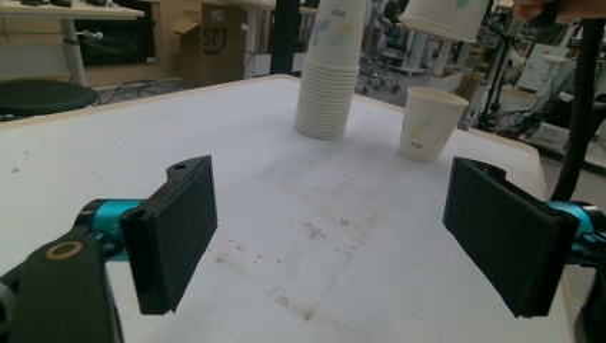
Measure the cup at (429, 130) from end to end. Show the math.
True size ≈ 9.3 cm
Endpoints: (422, 160), (439, 91)
Apparent size = √((439 − 422)² + (160 − 91)²) = 71 px
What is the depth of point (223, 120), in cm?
42.6
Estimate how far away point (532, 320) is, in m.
0.202
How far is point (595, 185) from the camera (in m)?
2.126
